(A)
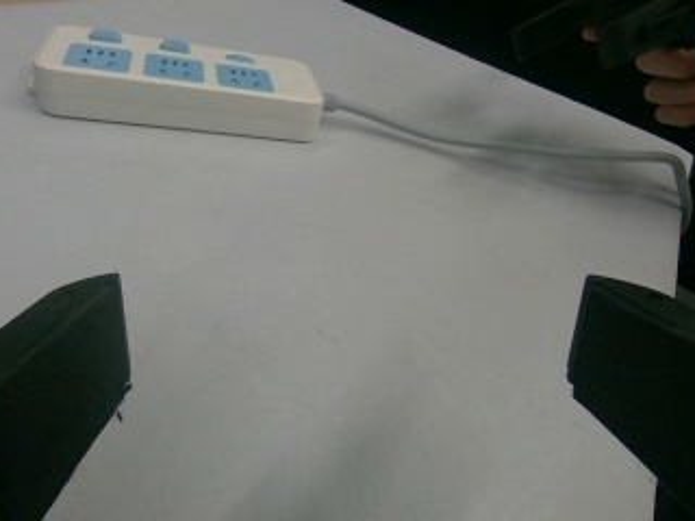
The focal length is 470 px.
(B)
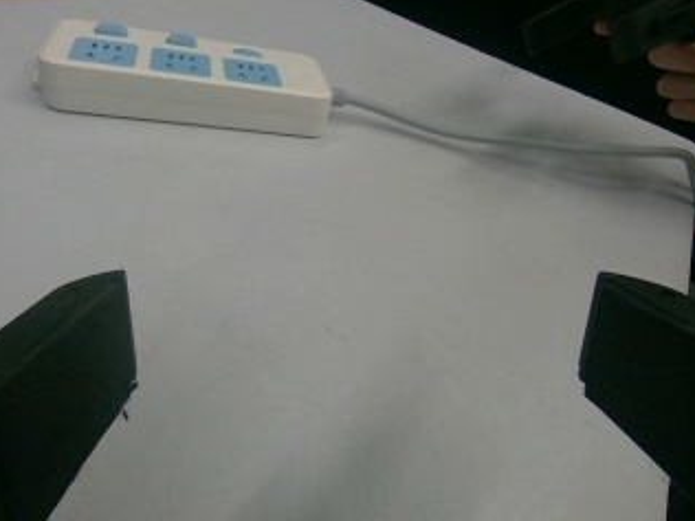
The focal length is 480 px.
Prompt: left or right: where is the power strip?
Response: Left.

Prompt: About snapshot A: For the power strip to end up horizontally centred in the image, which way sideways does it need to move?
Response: Right.

